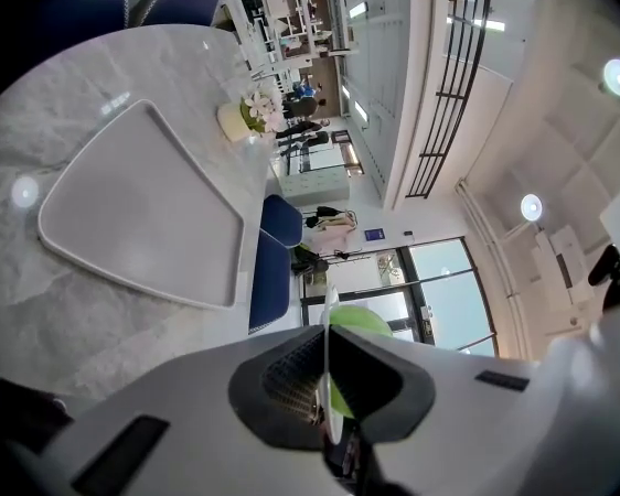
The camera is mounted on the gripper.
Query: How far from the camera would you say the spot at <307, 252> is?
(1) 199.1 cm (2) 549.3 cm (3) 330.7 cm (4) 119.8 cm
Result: (3) 330.7 cm
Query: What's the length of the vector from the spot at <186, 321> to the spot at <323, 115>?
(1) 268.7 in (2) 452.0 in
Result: (1) 268.7 in
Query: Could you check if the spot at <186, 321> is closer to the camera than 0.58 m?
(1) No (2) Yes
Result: (2) Yes
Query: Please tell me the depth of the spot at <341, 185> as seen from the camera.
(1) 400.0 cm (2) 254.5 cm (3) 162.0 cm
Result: (1) 400.0 cm
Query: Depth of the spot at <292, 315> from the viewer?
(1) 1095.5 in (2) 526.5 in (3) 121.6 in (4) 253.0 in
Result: (3) 121.6 in
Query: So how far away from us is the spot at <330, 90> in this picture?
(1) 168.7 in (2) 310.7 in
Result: (1) 168.7 in
